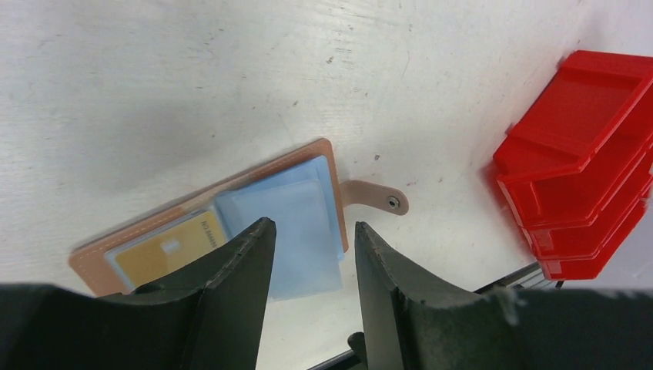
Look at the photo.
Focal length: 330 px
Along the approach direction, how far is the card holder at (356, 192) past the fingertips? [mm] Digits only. 78
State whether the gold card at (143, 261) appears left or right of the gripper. left
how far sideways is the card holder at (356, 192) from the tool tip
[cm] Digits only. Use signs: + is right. +2.9
